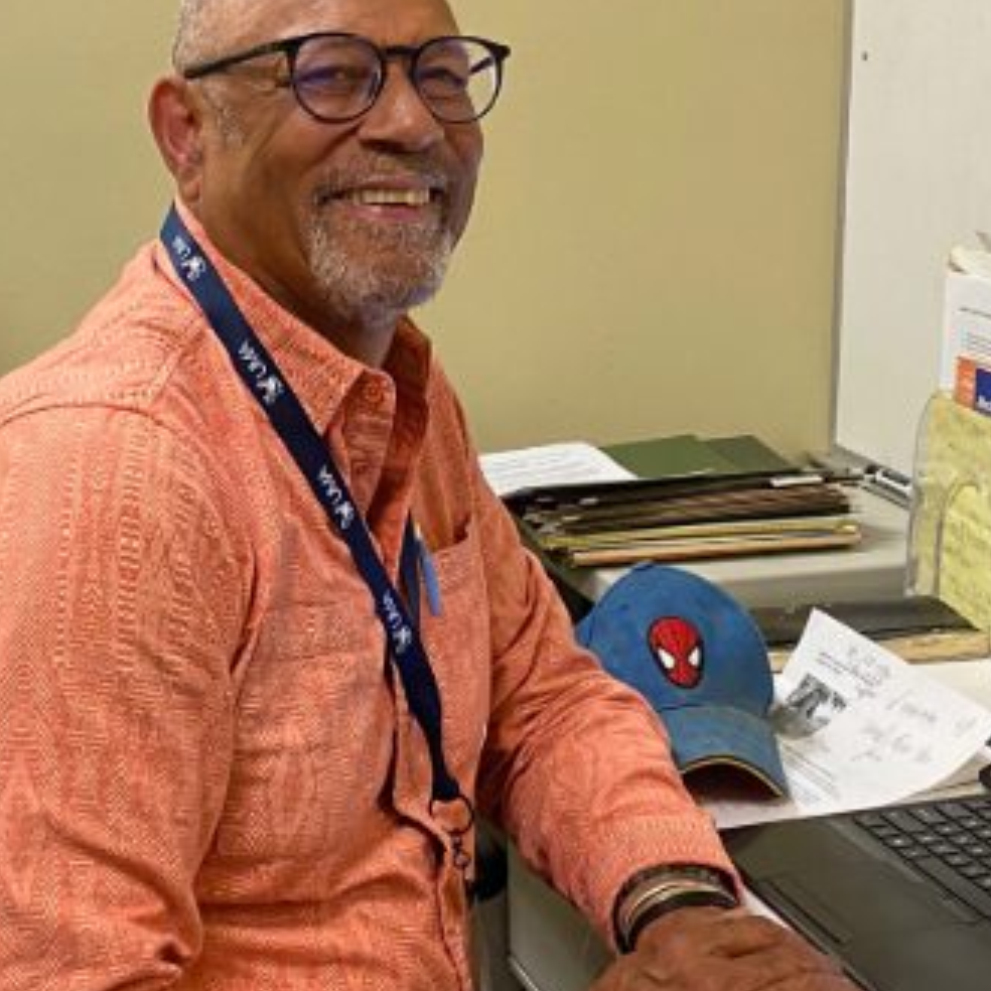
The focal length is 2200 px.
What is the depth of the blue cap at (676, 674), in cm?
174.0
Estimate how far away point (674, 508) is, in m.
2.289
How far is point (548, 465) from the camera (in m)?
2.520
